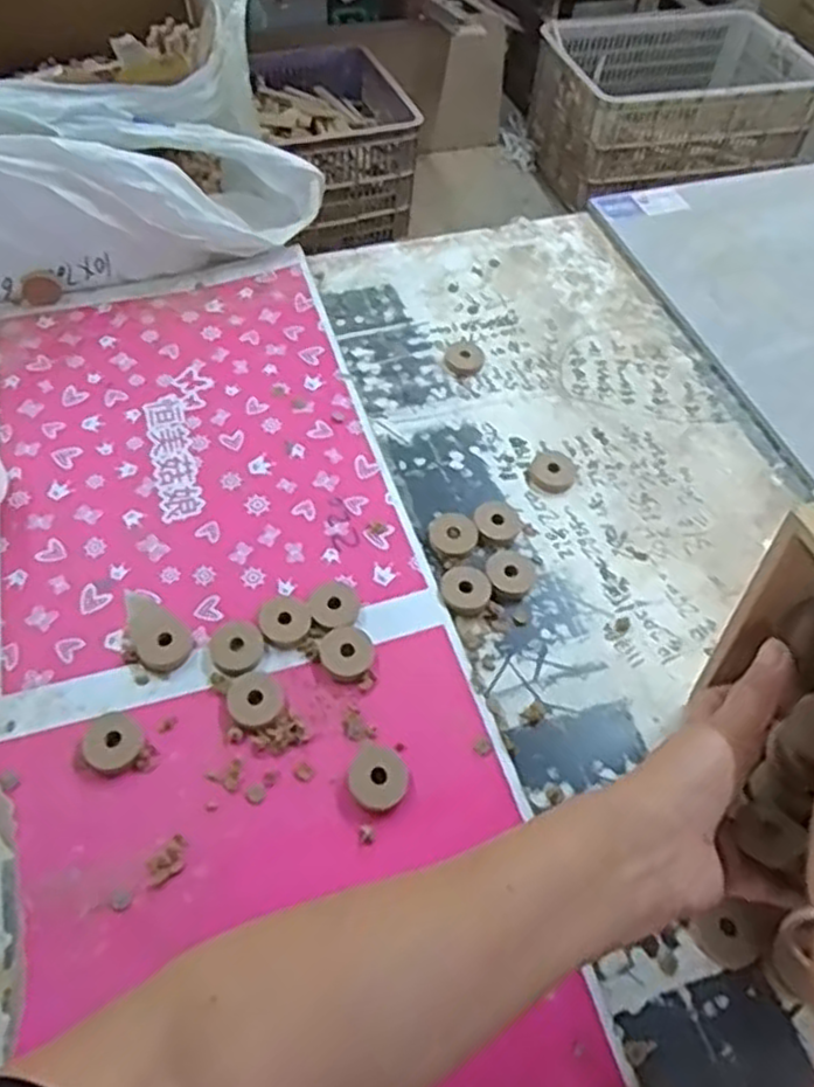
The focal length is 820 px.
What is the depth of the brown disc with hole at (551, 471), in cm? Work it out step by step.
Endpoints: (526, 473), (577, 473)
True size ~ 4.1 cm
Size in pixels = 577 - 526 = 51 px
Depth = focal length * true size / size in pixels = 820 * 4.1 / 51 = 65.9 cm
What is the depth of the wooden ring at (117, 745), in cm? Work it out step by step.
Endpoints: (78, 745), (147, 745)
True size ~ 4.2 cm
Size in pixels = 147 - 78 = 69 px
Depth = focal length * true size / size in pixels = 820 * 4.2 / 69 = 49.9 cm
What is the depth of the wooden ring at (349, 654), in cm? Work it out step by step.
Endpoints: (317, 654), (375, 654)
True size ~ 3.8 cm
Size in pixels = 375 - 317 = 58 px
Depth = focal length * true size / size in pixels = 820 * 3.8 / 58 = 53.7 cm
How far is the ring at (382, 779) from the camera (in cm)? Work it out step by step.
Endpoints: (377, 745), (377, 816)
True size ~ 4.3 cm
Size in pixels = 816 - 745 = 71 px
Depth = focal length * true size / size in pixels = 820 * 4.3 / 71 = 49.7 cm
